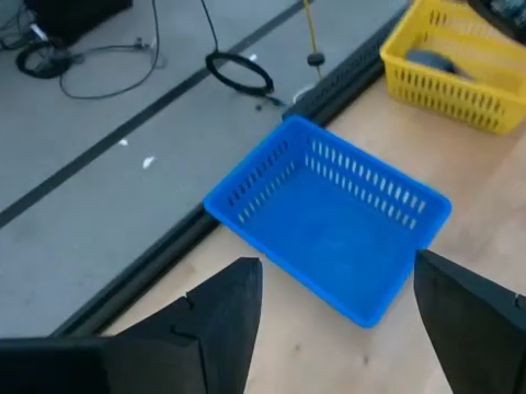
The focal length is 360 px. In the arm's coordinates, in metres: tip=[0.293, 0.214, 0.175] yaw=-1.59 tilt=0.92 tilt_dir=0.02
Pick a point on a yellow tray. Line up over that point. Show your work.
Yellow tray: at (491, 100)
Spot straight below the gripper: (330, 359)
Gap right in the image ≈ 0.152 m
Gap up in the image ≈ 0.205 m
Image right, in the arm's axes = (cos(yaw), sin(yaw)) = (cos(-1.59), sin(-1.59)) = (-0.019, -1.000)
Image up, in the arm's axes = (-sin(yaw), cos(yaw)) = (1.000, -0.019)
Move = gap right × image right + gap up × image up = 0.152 × (-0.019, -1.000) + 0.205 × (1.000, -0.019) = (0.202, -0.156) m
New position = tip + move = (0.293, 0.214) + (0.202, -0.156) = (0.495, 0.058) m
Length of the move = √(0.202² + (-0.156)²) = 0.255 m
Lined up before the move (within 0.02 m)? 0.255 ≥ 0.02, so no
